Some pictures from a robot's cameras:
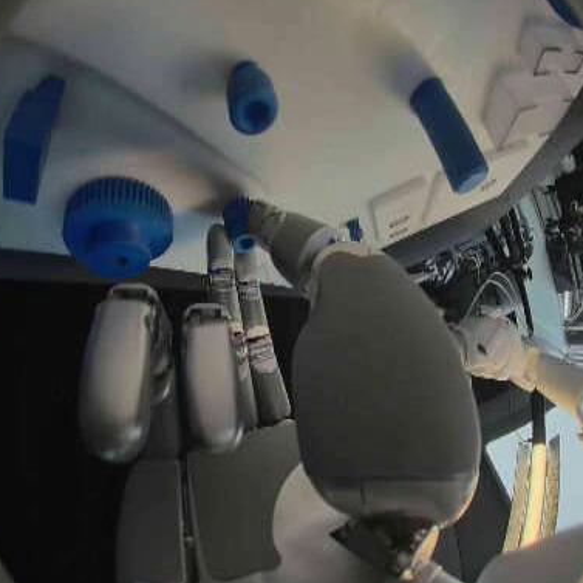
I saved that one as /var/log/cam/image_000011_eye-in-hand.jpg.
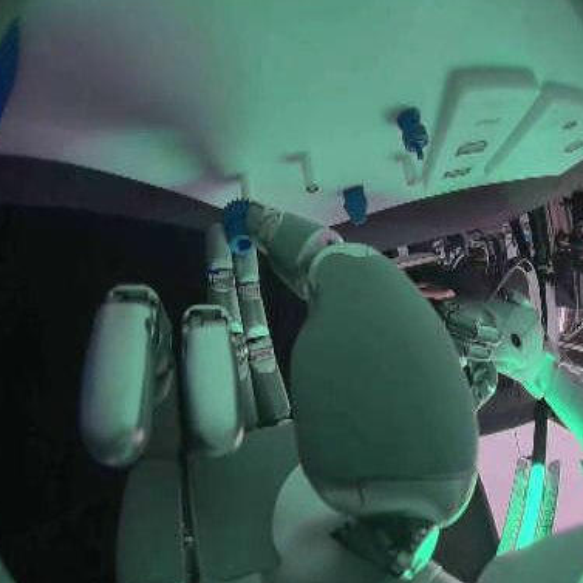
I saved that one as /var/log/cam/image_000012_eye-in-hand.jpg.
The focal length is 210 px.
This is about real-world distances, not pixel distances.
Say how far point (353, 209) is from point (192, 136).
12.9 cm.
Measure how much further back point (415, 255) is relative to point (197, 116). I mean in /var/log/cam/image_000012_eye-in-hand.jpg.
124.9 cm.
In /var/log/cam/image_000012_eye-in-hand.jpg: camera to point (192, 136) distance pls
8.2 cm.
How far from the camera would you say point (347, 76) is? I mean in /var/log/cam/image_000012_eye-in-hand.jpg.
6.7 cm.
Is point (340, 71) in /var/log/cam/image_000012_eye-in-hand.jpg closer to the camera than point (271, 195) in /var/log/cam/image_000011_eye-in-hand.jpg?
Yes.
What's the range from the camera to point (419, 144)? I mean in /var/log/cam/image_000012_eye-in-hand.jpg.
8.7 cm.
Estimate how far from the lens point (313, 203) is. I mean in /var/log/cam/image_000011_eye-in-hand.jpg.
14.5 cm.
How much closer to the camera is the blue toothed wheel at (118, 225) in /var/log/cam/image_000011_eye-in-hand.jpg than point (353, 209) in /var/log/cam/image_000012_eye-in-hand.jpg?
9.1 cm.
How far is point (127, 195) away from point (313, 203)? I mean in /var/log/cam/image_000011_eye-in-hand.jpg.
11.5 cm.
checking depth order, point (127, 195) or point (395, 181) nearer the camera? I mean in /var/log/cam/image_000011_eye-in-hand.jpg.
Point (127, 195).
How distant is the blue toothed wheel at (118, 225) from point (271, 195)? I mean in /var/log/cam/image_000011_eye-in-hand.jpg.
8.5 cm.
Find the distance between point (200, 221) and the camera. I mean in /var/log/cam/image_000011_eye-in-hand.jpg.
12.4 cm.
